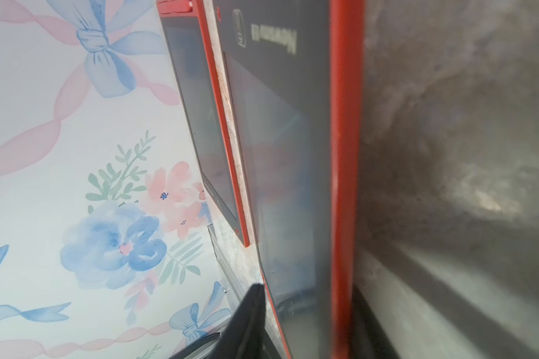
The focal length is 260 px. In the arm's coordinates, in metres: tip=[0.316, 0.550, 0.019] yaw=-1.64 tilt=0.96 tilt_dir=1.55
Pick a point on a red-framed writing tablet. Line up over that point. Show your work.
Red-framed writing tablet: at (181, 5)
Where the gripper would land: (317, 293)
Gap right in the picture: about -0.215 m
Gap up in the picture: about 0.083 m
Picture right, in the arm's axes = (cos(yaw), sin(yaw)) = (cos(-1.64), sin(-1.64)) = (-0.069, -0.998)
Picture up, in the arm's axes = (-sin(yaw), cos(yaw)) = (0.998, -0.069)
Move = gap right * picture right + gap up * picture up = -0.215 * (-0.069, -0.998) + 0.083 * (0.998, -0.069) = (0.098, 0.209) m
Goal = tip + move = (0.316, 0.550) + (0.098, 0.209) = (0.414, 0.759) m
Distance to move = sqrt(0.098^2 + 0.209^2) = 0.231 m
Lined up before moving (within 0.02 m)? 0.231 >= 0.02, so no
